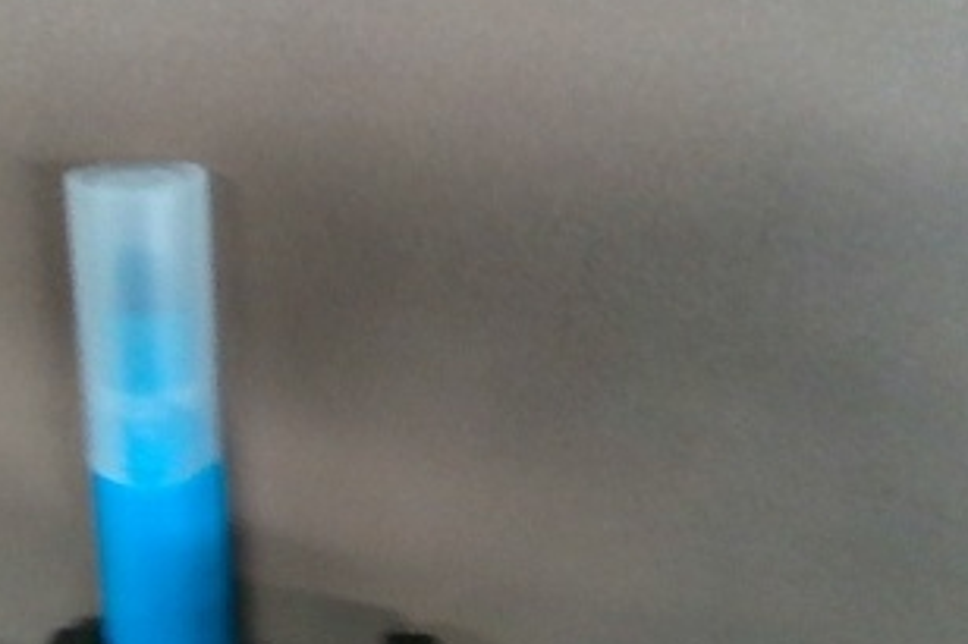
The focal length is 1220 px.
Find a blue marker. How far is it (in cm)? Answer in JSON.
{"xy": [143, 237], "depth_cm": 13.0}
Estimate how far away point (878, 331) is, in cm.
14.6
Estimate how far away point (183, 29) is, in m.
0.135
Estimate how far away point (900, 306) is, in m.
0.146
